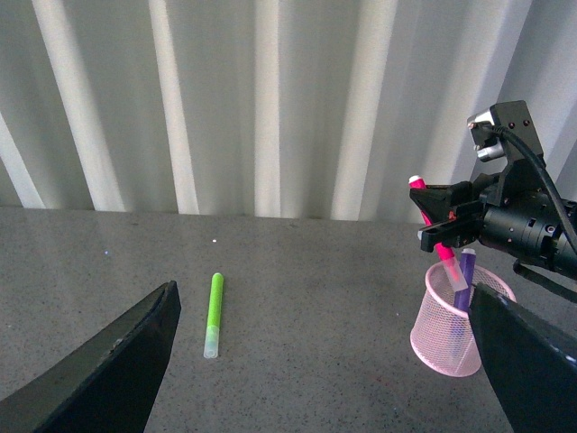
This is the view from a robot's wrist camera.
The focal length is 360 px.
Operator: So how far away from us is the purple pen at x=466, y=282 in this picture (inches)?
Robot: 15.3 in
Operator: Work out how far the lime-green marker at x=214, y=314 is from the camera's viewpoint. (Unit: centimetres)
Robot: 45.0 cm
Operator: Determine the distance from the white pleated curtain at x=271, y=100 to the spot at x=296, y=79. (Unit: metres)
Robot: 0.048 m
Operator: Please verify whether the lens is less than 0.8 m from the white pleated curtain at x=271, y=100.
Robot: Yep
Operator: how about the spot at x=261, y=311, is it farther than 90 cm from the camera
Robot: Nope
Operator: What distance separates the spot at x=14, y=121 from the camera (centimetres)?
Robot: 57.5 cm
